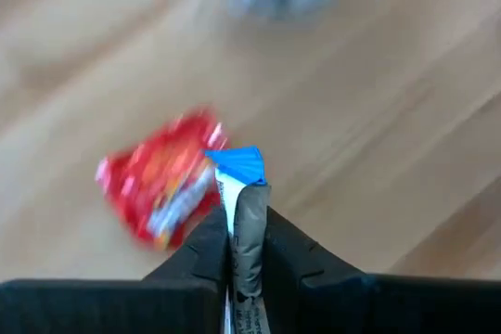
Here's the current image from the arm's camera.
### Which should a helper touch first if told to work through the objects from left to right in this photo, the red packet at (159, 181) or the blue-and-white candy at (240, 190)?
the red packet

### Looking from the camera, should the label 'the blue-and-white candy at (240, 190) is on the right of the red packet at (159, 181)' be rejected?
no

